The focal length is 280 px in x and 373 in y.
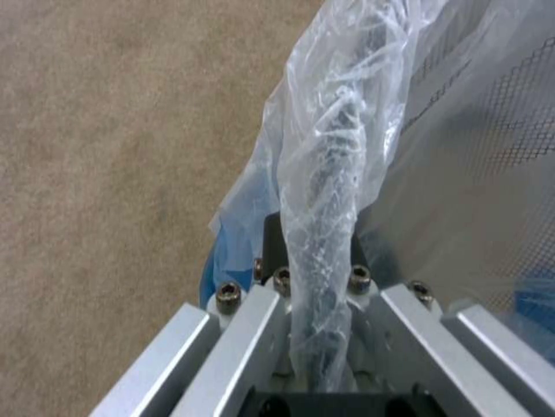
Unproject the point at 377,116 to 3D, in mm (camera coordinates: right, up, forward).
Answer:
(37, 26, 104)

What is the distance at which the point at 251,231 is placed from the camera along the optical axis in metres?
0.172

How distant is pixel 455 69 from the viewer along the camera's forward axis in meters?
0.164

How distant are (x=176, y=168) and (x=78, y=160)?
13.9 centimetres

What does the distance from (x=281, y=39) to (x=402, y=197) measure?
0.446m

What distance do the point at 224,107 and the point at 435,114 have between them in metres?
0.373

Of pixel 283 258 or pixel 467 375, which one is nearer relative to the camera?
pixel 467 375

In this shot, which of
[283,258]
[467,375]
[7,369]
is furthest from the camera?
[7,369]

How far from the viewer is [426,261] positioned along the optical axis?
0.239 meters

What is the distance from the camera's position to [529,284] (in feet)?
0.624

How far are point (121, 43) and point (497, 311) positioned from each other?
598 mm

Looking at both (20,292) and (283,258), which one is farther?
(20,292)

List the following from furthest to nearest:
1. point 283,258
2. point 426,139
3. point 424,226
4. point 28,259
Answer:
1. point 28,259
2. point 424,226
3. point 426,139
4. point 283,258

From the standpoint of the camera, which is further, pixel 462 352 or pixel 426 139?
pixel 426 139

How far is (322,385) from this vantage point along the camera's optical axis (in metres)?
0.098

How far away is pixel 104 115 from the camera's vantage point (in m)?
0.441

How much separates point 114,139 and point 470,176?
1.500 feet

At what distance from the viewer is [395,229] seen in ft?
0.787

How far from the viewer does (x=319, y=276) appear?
3.82 inches

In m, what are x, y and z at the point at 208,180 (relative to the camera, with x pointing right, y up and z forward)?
(-0.108, 0.034, 0.437)

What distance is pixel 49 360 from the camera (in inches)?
12.73

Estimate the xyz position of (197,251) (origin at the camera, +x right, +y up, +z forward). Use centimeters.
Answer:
(-11.5, -4.3, 39.8)

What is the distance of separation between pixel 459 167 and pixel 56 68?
1.894 feet
